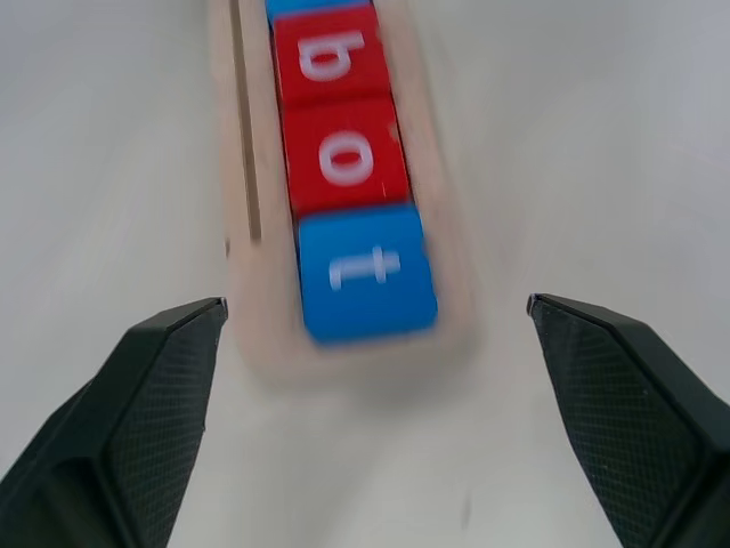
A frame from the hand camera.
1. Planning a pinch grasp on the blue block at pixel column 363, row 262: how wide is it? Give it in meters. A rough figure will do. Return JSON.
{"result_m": 0.03}
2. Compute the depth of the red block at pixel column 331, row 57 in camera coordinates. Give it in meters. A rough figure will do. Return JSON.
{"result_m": 0.13}
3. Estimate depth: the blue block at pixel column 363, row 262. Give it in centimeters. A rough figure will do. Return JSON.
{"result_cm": 11}
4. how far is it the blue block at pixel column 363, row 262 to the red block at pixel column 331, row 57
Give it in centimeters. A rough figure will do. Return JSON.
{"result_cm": 6}
